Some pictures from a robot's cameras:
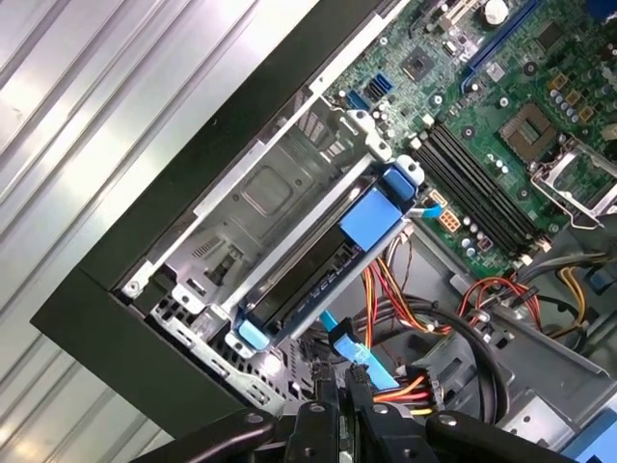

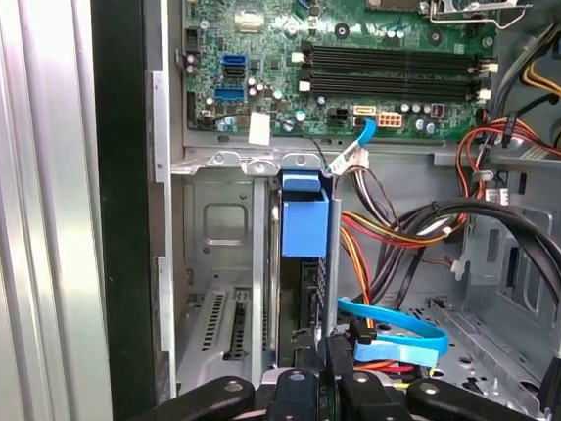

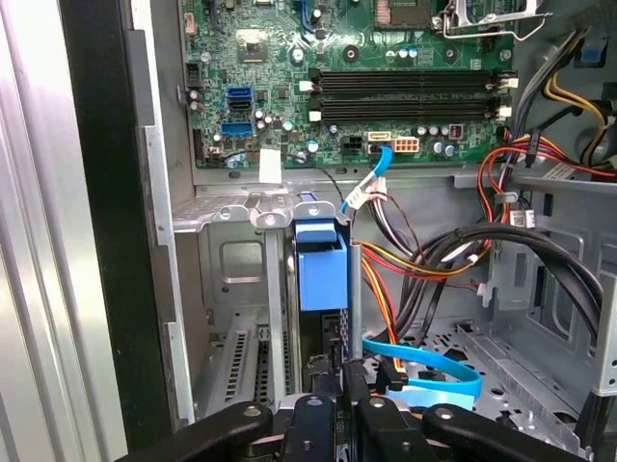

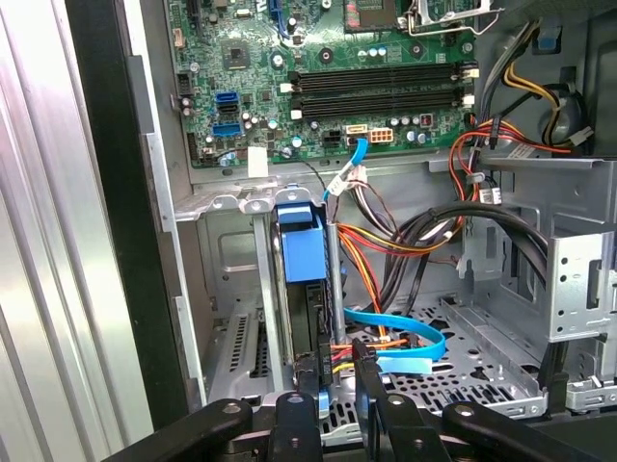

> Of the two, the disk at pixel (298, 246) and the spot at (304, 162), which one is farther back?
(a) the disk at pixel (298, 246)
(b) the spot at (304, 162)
b
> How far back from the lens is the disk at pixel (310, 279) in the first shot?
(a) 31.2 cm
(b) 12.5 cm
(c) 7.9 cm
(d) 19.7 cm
d
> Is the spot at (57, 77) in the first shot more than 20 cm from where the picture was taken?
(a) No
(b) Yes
b
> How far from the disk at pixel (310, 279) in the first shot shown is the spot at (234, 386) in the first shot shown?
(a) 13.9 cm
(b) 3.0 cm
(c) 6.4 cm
c
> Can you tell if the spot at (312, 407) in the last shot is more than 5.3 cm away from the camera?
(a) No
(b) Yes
b
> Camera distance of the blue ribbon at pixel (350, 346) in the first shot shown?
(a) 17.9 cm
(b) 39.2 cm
a
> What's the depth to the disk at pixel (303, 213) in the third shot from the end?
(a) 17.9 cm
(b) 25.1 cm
a
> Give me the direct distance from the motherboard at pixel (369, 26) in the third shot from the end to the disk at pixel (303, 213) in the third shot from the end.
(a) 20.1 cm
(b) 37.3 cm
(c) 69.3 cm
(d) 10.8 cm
a
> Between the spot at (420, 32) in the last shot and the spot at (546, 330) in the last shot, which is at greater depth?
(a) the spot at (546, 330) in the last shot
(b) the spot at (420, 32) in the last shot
b
